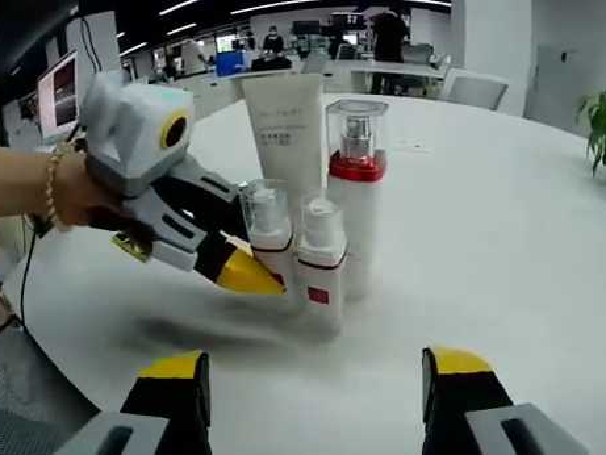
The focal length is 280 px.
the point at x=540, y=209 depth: 329 mm
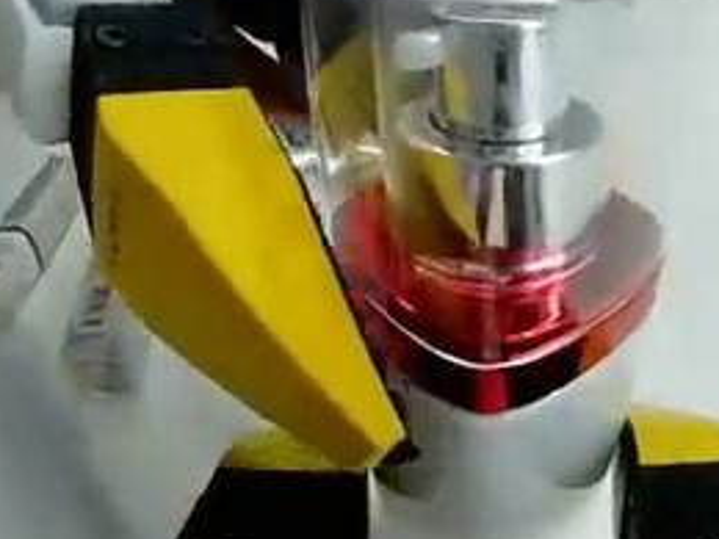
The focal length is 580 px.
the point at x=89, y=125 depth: 69 mm
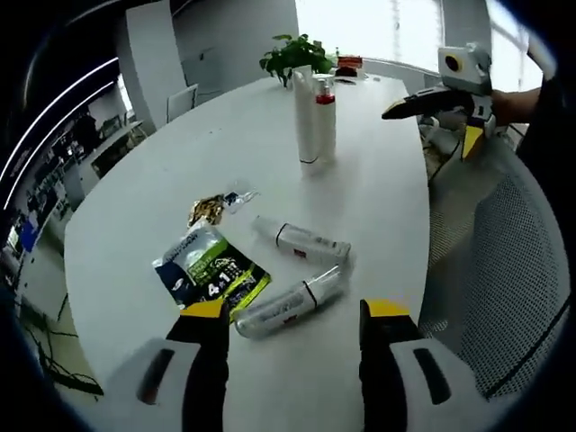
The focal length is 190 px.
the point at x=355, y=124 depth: 477 mm
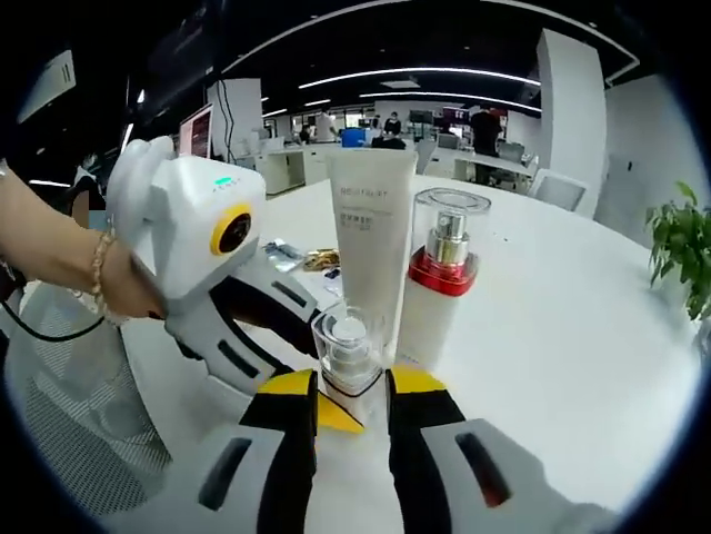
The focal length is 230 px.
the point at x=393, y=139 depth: 2389 mm
